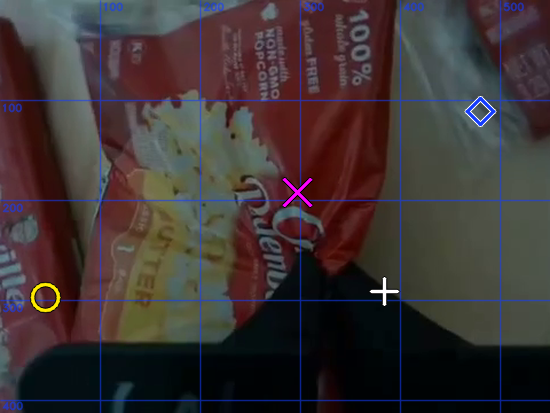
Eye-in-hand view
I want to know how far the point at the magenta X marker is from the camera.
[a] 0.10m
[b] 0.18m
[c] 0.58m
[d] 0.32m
[a] 0.10m
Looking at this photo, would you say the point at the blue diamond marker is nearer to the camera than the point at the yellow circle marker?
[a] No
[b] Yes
[b] Yes
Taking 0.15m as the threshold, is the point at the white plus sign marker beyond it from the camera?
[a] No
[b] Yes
[a] No
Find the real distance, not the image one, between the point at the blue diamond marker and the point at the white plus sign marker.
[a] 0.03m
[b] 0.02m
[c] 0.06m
[c] 0.06m
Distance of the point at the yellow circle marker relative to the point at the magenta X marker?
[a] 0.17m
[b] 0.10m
[b] 0.10m
